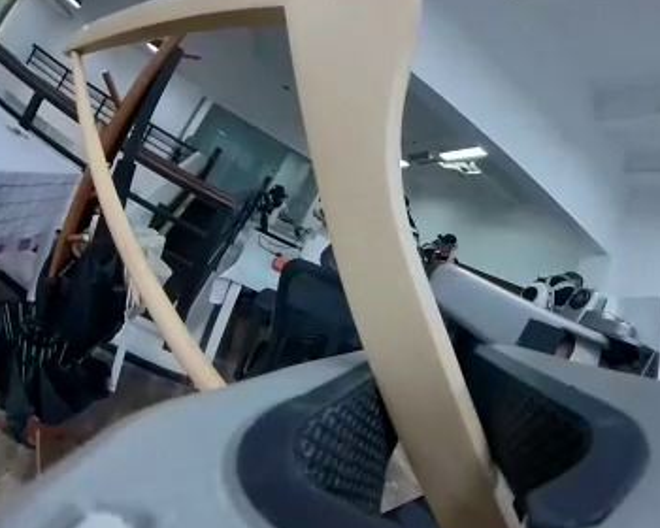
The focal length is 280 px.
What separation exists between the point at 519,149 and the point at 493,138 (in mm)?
288

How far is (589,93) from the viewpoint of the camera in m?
1.621

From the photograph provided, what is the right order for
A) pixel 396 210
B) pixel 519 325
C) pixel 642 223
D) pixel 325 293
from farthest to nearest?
pixel 642 223, pixel 325 293, pixel 519 325, pixel 396 210

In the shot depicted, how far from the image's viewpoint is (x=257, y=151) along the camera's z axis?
6.493 metres

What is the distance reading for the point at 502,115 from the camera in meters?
1.577

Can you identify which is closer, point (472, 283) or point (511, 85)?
point (472, 283)

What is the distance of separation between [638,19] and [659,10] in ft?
0.631

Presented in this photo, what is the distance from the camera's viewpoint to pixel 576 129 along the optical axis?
1.717 metres

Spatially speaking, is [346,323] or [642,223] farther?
[642,223]

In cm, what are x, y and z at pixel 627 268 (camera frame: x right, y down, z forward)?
(311.1, 21.4, 199.9)

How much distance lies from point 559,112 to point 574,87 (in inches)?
15.04

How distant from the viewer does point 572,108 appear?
5.432 ft

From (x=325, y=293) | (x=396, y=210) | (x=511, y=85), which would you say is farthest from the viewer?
(x=511, y=85)

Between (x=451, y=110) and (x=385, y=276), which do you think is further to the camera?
(x=451, y=110)

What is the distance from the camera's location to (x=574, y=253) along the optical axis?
2.703 metres

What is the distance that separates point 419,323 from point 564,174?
2.725 meters

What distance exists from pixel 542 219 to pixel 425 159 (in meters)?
2.267

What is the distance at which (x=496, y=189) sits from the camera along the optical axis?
4.077 meters

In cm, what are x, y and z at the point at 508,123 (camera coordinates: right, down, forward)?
(123.8, -101.1, 159.9)

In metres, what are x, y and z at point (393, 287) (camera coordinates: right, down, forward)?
(0.016, 0.006, 0.073)

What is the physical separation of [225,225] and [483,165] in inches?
142.50

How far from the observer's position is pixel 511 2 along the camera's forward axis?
131.9cm

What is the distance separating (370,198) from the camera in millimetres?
71
